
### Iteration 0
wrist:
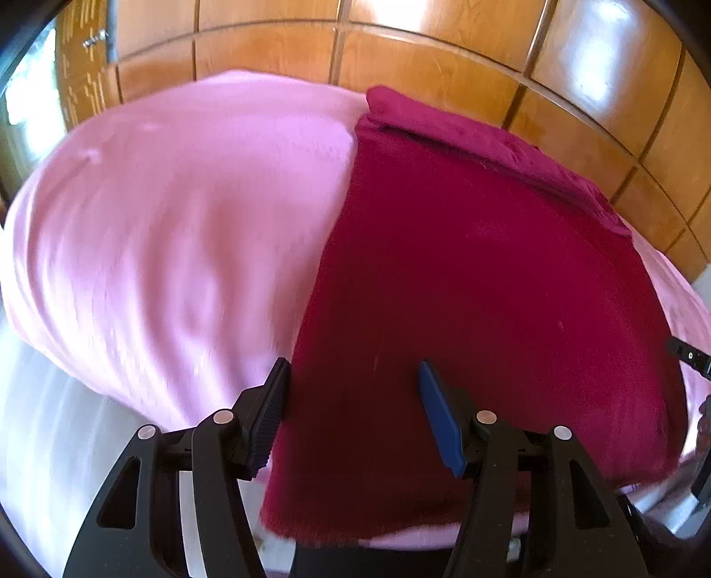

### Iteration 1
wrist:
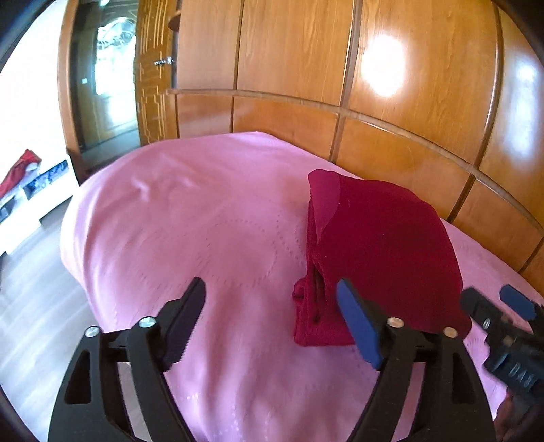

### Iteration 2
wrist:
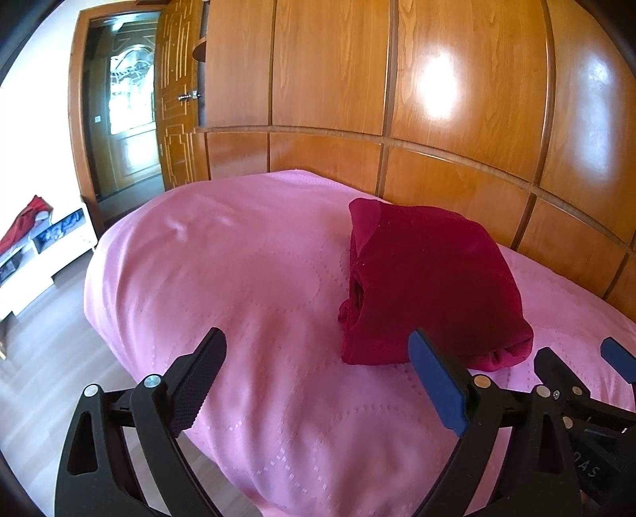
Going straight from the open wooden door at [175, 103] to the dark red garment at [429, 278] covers 2.00 m.
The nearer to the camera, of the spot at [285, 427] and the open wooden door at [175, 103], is the spot at [285, 427].
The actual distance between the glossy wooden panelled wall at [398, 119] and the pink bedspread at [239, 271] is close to 0.50 m.
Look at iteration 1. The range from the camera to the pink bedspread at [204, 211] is 0.30 m.
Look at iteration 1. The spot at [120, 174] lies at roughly 0.34 m from the camera.
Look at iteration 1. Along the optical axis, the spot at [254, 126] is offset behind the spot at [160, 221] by 0.39 m.
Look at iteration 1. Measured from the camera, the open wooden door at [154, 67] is 1.11 m away.
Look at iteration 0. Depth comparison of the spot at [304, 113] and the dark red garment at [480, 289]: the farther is the spot at [304, 113].
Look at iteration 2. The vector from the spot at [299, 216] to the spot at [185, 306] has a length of 0.27 m.
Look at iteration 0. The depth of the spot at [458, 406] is 0.08 m.
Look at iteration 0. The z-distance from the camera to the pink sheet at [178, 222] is 0.16 m.
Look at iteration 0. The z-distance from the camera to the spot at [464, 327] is 0.15 m.
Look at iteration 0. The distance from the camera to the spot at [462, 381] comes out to 0.13 m.
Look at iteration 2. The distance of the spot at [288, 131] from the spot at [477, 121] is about 0.55 m.
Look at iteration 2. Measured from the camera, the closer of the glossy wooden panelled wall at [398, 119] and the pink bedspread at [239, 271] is the pink bedspread.
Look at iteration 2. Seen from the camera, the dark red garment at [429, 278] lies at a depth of 0.23 m.
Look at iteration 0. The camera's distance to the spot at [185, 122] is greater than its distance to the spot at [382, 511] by 0.18 m.
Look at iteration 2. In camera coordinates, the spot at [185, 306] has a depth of 0.24 m.
